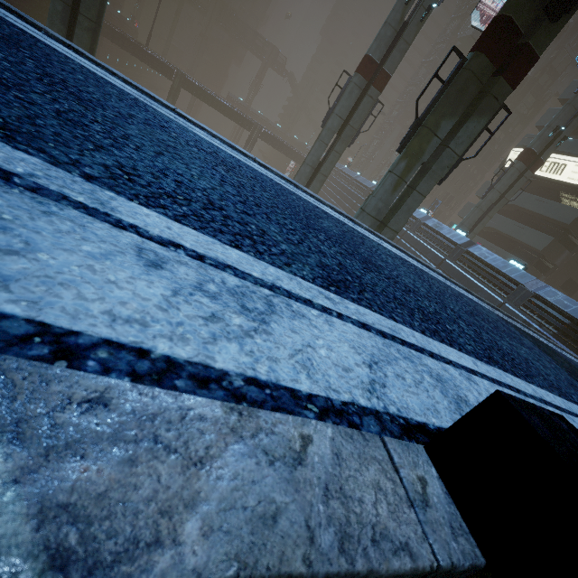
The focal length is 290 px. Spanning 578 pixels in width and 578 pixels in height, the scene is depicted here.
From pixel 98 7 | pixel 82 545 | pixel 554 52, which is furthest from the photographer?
pixel 554 52

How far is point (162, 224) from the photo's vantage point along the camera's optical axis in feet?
3.71

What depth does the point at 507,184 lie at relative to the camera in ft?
80.3

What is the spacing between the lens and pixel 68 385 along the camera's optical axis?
0.47m

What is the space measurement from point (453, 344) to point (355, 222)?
3.62 metres

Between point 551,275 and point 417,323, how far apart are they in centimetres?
3869

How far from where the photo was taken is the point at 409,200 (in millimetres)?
12016

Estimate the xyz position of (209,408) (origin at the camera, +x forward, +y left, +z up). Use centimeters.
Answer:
(57, 16, -24)

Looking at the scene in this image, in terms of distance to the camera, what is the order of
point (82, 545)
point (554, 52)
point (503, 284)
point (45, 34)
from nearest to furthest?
point (82, 545) → point (45, 34) → point (503, 284) → point (554, 52)

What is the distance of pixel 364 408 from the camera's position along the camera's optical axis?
0.94m

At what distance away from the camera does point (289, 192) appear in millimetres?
3693

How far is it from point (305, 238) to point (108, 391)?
1862mm

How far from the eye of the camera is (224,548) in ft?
1.34

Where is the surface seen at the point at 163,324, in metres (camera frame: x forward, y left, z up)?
(0.75, 0.33, -0.09)

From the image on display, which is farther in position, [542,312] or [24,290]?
[542,312]

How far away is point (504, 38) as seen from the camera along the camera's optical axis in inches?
370

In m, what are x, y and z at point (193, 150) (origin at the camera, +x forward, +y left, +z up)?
(2.56, 0.84, 1.23)

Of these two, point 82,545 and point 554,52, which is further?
point 554,52

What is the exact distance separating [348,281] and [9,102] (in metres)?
1.90

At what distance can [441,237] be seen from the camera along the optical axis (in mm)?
24797

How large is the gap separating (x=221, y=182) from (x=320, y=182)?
20944 millimetres

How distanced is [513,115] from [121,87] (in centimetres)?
6474

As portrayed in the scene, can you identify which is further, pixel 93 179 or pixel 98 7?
pixel 98 7
